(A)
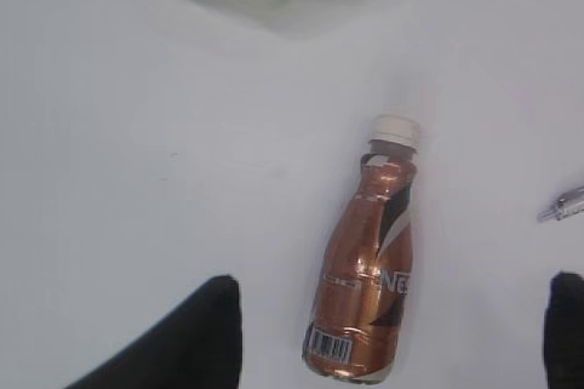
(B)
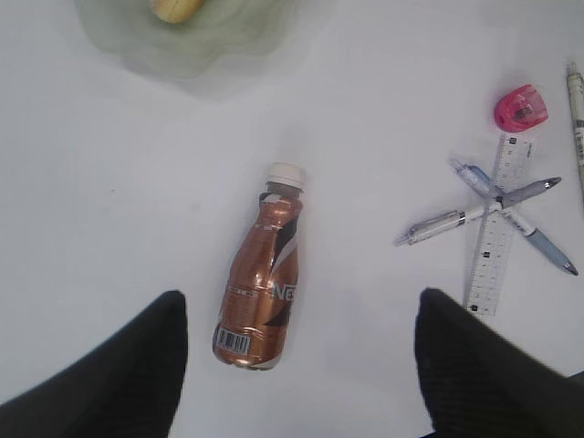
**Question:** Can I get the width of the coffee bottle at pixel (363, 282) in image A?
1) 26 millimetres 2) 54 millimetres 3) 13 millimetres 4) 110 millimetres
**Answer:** 2)

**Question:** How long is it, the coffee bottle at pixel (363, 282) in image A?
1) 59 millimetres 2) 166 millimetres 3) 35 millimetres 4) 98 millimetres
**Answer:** 2)

